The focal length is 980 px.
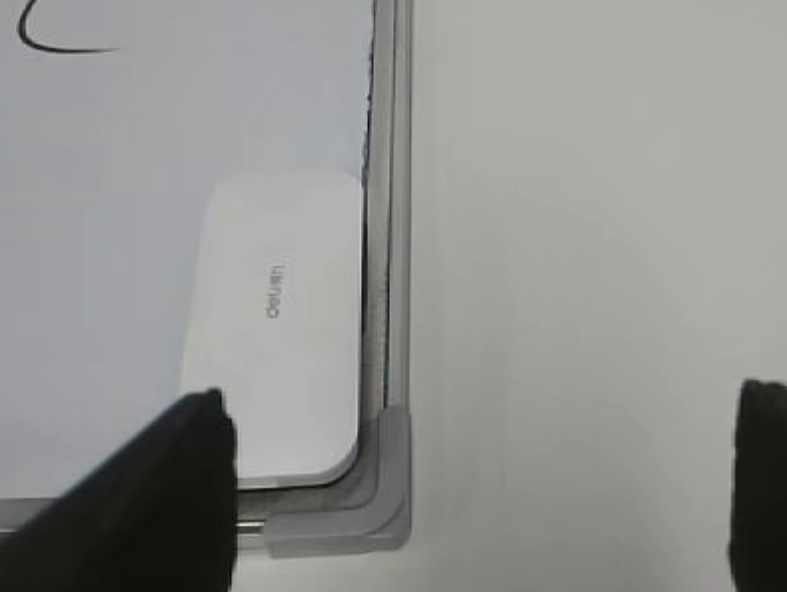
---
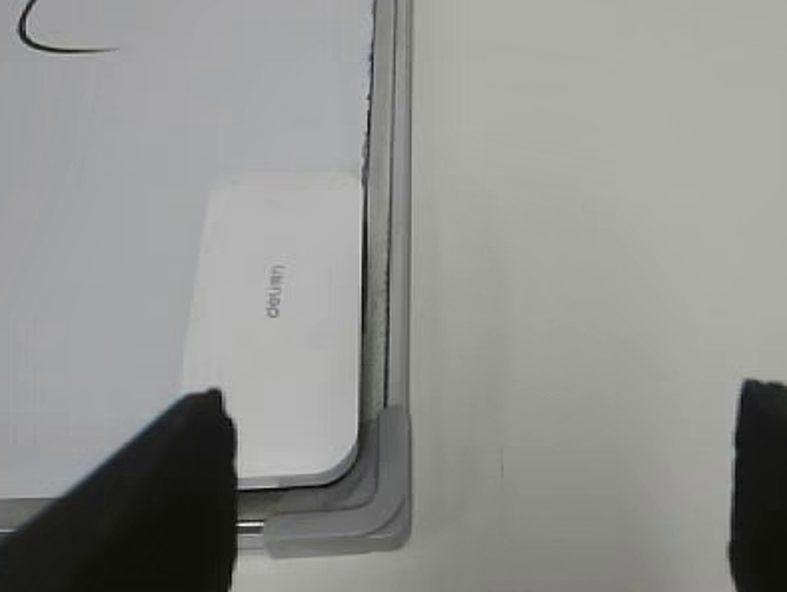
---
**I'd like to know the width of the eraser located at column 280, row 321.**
roughly 0.066 m

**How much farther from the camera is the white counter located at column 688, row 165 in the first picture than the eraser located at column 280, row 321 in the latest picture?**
0.077 m

